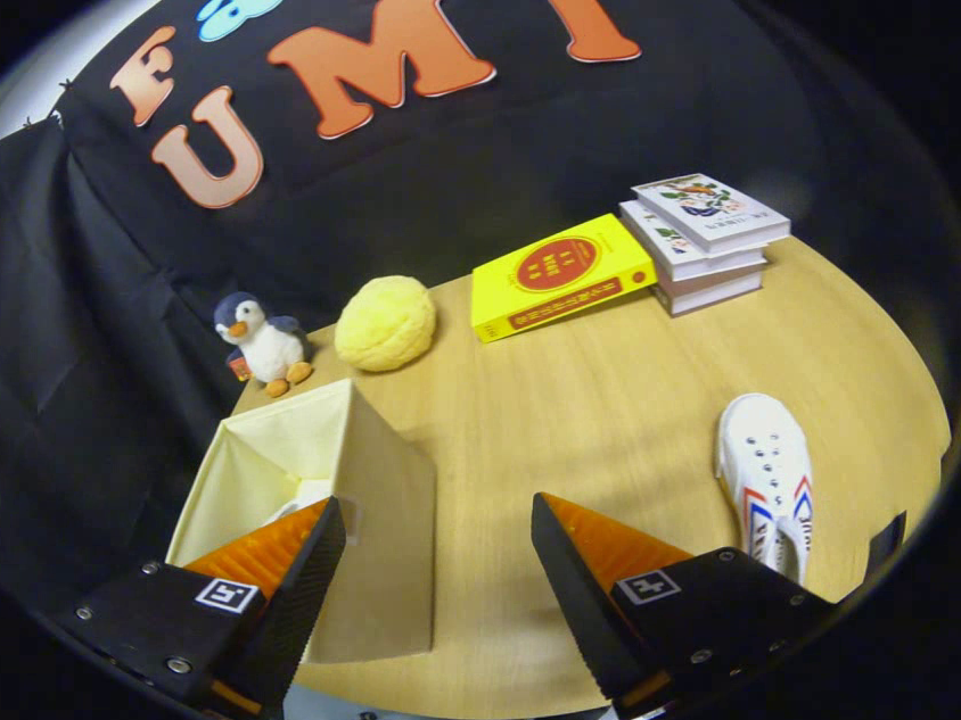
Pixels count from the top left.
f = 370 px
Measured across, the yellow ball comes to 146 mm.
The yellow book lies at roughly 476 mm from the camera.
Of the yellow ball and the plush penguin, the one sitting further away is the plush penguin.
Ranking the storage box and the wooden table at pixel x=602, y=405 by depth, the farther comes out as the wooden table.
